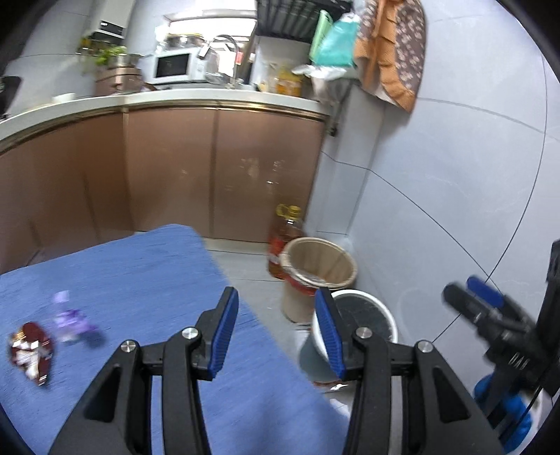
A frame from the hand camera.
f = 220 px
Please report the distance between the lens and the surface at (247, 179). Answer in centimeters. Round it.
91 centimeters.
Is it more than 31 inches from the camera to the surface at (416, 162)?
No.
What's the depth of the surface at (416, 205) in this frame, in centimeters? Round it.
49 centimeters.
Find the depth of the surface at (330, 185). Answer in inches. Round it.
30 inches.
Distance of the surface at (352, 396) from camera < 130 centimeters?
Yes.
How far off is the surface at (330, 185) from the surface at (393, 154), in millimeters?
265 millimeters.
